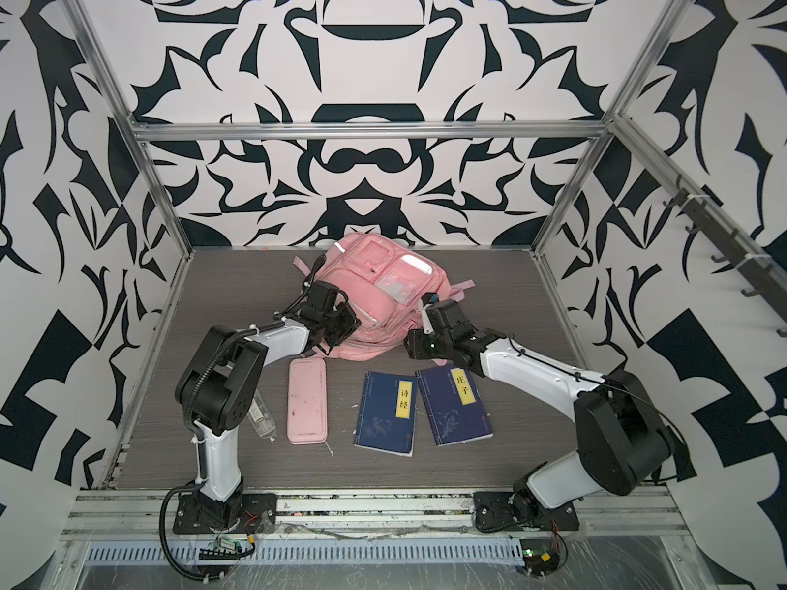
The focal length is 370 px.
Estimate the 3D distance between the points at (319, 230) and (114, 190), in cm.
58.3
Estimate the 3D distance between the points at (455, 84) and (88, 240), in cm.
91.2
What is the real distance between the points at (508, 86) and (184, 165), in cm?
86.9
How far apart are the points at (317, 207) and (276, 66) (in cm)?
40.4
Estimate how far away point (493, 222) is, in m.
1.217
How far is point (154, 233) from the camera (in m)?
1.108
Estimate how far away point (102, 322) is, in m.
0.870
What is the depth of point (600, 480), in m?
0.478
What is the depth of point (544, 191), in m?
1.126
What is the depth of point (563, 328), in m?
1.089
